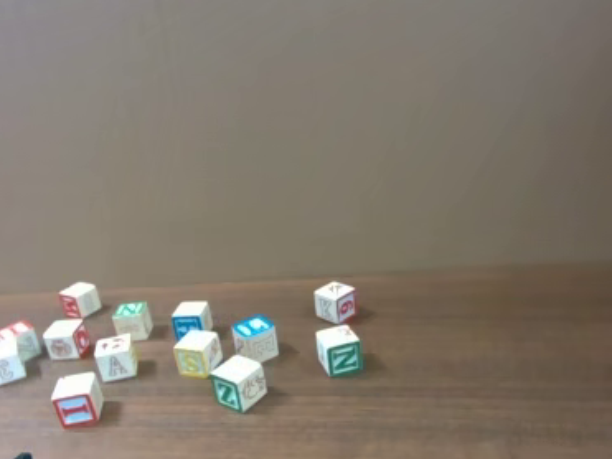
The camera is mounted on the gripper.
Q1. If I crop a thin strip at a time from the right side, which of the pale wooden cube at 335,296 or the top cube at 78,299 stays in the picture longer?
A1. The top cube

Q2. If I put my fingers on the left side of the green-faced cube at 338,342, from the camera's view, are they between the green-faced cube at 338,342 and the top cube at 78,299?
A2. Yes

